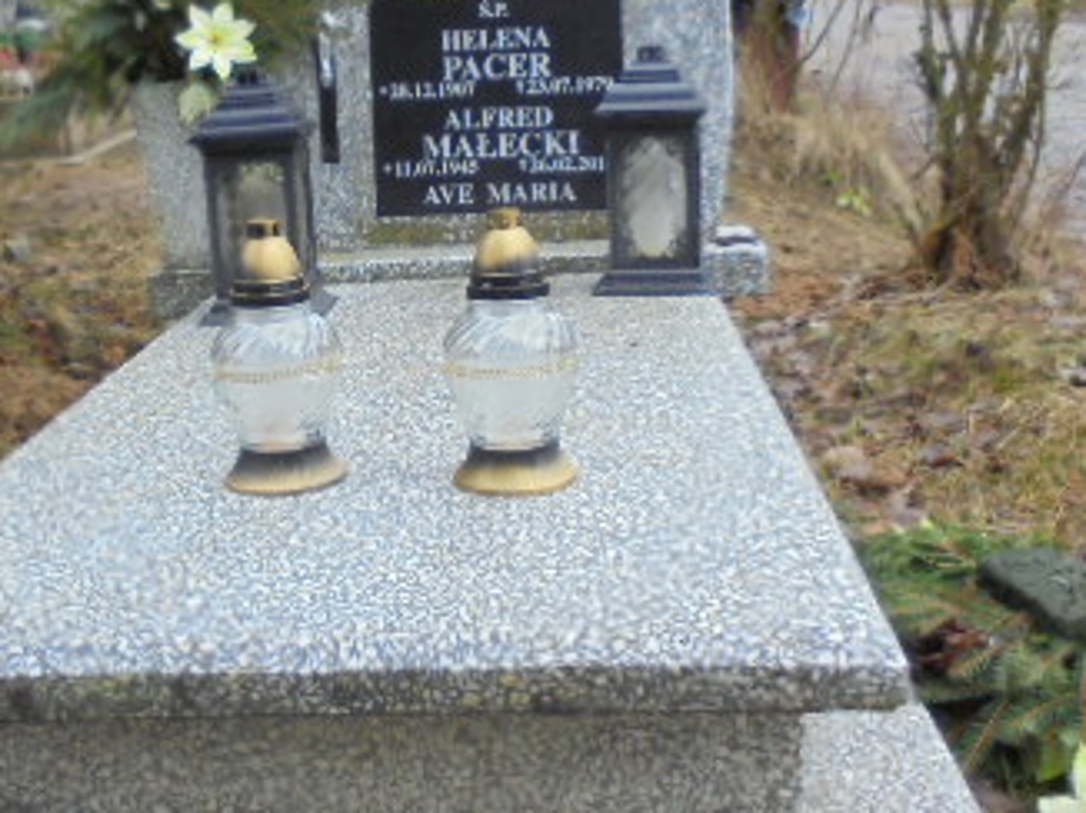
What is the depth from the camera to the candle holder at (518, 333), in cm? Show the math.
Edges: (510, 207), (510, 496)
Physical size parallel to the image plane ≈ 27.9 cm
Size in the image = 496 − 207 = 289 px
Focal length ≈ 1600 px
Depth = focal length × physical size ÷ size in the image = 1600 × 27.9 ÷ 289 = 154.5 cm
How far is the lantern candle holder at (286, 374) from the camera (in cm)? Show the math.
Edges: (270, 219), (277, 496)
Physical size parallel to the image plane ≈ 27.7 cm
Size in the image = √((277 − 270)² + (496 − 219)²) = 277 px
Depth = focal length × physical size ÷ size in the image = 1600 × 27.7 ÷ 277 = 160.0 cm
